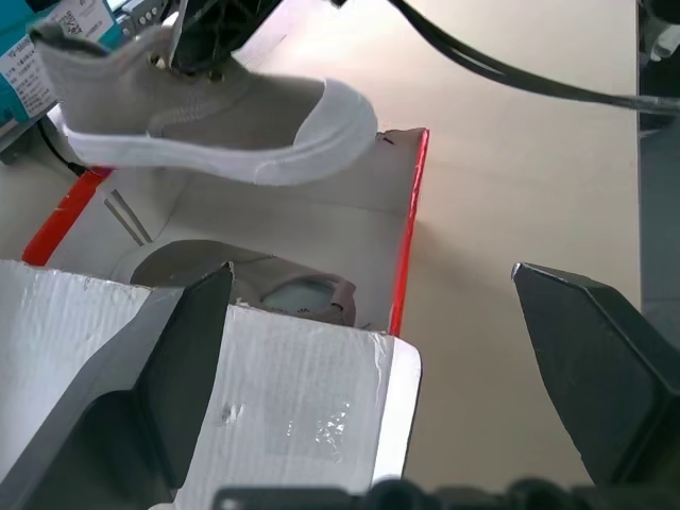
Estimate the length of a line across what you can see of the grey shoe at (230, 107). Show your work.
Real size ≈ 15.9 cm
Opposite edges: (54, 86), (376, 125)
Apparent size = √((376 - 54)² + (125 - 86)²) = 324 px
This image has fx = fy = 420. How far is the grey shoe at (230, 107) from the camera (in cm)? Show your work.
Distance from the camera = focal length · real size / apparent size = 420 · 15.9 / 324 = 20.6 cm
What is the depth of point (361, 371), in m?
0.169
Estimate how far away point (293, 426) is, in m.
0.172
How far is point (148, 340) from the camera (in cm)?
6.8
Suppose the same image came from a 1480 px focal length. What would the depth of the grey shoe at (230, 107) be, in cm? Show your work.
Distance from the camera = focal length · real size / apparent size = 1480 · 15.9 / 324 = 72.6 cm
